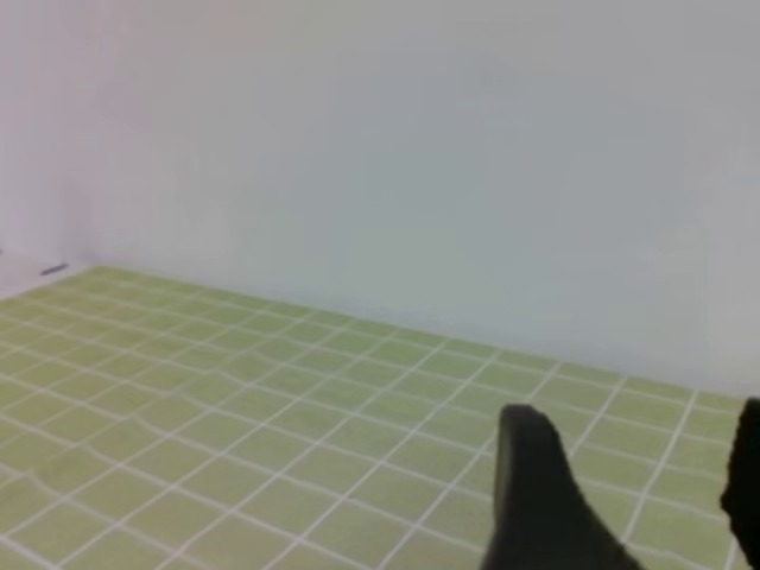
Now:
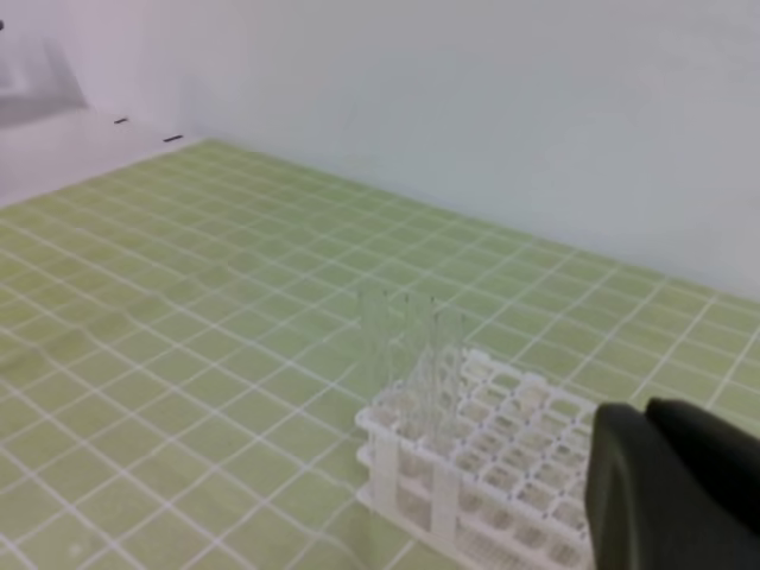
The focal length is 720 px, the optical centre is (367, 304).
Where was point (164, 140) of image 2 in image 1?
[41, 273]
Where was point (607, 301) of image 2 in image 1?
[699, 457]
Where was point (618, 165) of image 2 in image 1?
[670, 251]
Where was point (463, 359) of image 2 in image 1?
out of view
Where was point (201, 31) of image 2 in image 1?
[80, 132]
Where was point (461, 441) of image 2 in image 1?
out of view
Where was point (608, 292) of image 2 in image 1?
[694, 442]
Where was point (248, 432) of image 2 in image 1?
out of view
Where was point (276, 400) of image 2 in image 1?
out of view
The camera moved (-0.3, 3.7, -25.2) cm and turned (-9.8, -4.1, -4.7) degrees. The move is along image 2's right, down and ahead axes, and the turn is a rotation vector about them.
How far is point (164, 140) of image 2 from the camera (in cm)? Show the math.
Same point in image 1: (41, 273)
Lens distortion: small
Without the rotation = (41, 273) rotated by (9.8, 4.1, 4.7) degrees = (103, 126)
Shift in x = 103 - 164 = -61 px
Pixels from centre = 103 - 367 = -264 px
Depth = (focal length * move right - pixels from centre * move ahead) / shift = (720 * (-0.3) - (-264) * (-25.2)) / (-61) = (-216 - 6652.8) / (-61) = -6868.8 / (-61) = 112.6 cm
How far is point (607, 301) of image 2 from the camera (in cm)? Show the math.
Same point in image 1: (699, 457)
Lens distortion: small
Without the rotation = (699, 457) rotated by (9.8, 4.1, 4.7) degrees = (745, 364)
Shift in x = 745 - 607 = 138 px
Pixels from centre = 745 - 367 = 378 px
Depth = (focal length * move right - pixels from centre * move ahead) / shift = (720 * (-0.3) - 378 * (-25.2)) / 138 = (-216 - (-9525.6)) / 138 = 9309.6 / 138 = 67.5 cm
